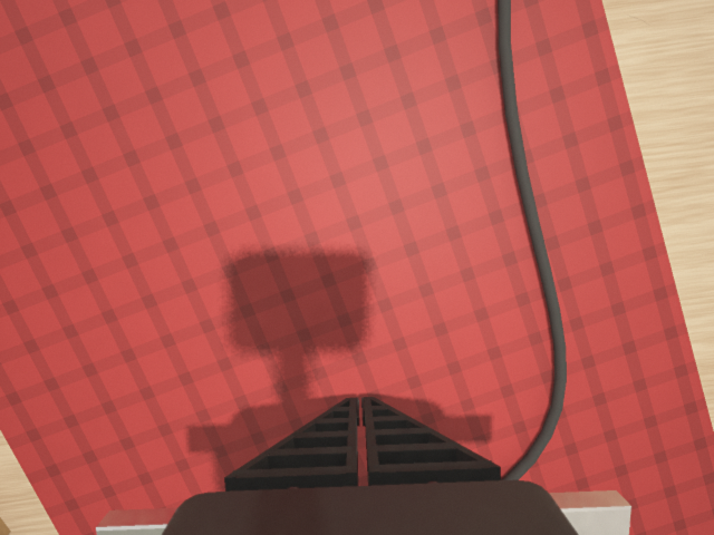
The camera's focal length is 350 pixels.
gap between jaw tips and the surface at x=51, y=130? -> The gap between the jaw tips and the surface at x=51, y=130 is about 16.7 centimetres.
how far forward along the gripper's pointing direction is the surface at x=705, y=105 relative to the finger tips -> In the gripper's forward direction, the gap from the tips to the surface at x=705, y=105 measures 0.8 centimetres.
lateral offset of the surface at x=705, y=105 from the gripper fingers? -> Measured left/right from the fingertips, the surface at x=705, y=105 sits 13.9 centimetres right.
